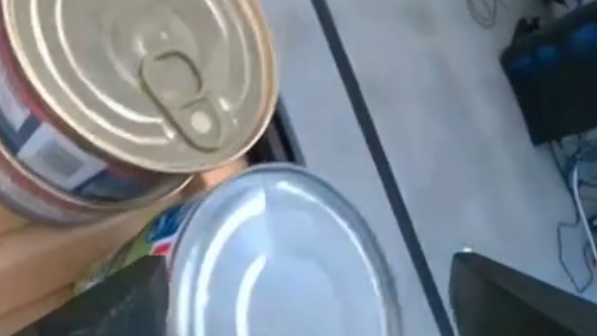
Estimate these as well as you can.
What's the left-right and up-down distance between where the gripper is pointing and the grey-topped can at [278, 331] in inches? left 0, down 1
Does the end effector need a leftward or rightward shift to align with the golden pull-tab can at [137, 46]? left
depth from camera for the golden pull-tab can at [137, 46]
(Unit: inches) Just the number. 6
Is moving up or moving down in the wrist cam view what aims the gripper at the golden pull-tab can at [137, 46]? up
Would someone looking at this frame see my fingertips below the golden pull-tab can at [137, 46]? yes
